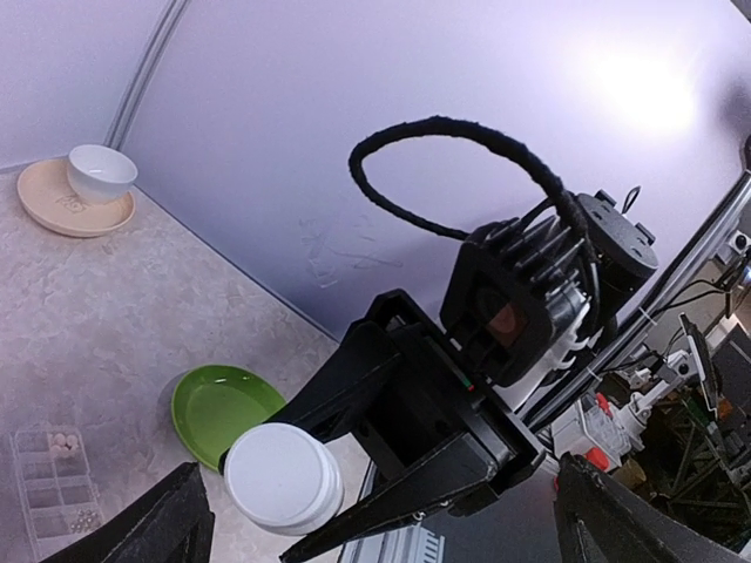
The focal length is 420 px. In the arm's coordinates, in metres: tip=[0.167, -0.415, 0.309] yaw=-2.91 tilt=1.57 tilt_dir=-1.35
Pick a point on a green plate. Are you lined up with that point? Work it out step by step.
Green plate: at (220, 401)
Where the gripper would land if it went straight down: (333, 526)
Gap right in the picture ≈ -0.023 m
Gap up in the picture ≈ 0.269 m
Picture right, in the arm's axes = (cos(yaw), sin(yaw)) = (cos(-2.91), sin(-2.91)) = (-0.973, -0.230)
Picture up, in the arm's axes = (-sin(yaw), cos(yaw)) = (0.230, -0.973)
Move = gap right * picture right + gap up * picture up = -0.023 * (-0.973, -0.230) + 0.269 * (0.230, -0.973) = (0.084, -0.256) m
Goal = tip + move = (0.167, -0.415) + (0.084, -0.256) = (0.251, -0.671) m
Distance to move = sqrt(0.084^2 + (-0.256)^2) = 0.269 m
Lined up (within 0.02 m)? 0.269 >= 0.02, so no
